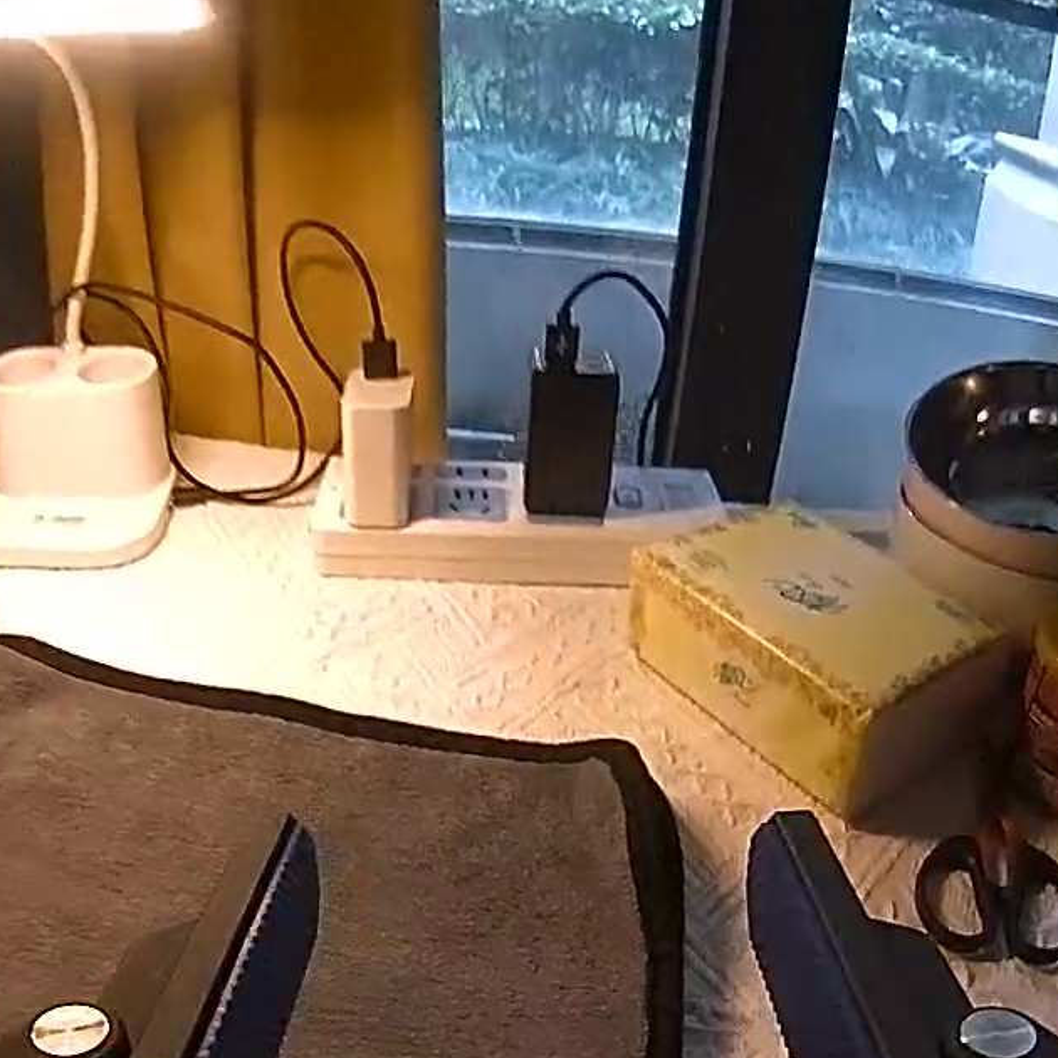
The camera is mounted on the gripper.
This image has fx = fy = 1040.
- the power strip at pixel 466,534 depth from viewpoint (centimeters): 45.3
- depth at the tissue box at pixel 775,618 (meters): 0.355
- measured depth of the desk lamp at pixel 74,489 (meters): 0.471
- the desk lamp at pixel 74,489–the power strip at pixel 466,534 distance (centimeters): 19.6
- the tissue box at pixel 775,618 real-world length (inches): 5.4
